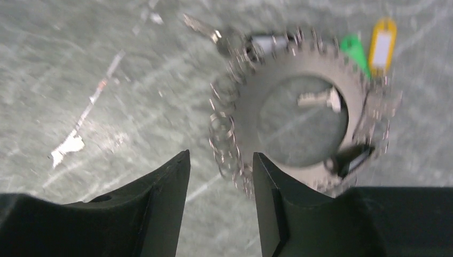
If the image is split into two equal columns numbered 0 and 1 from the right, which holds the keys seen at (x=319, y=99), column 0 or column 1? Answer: column 0
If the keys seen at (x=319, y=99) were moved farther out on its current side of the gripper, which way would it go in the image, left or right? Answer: right
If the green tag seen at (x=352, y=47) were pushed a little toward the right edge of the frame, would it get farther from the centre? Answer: yes
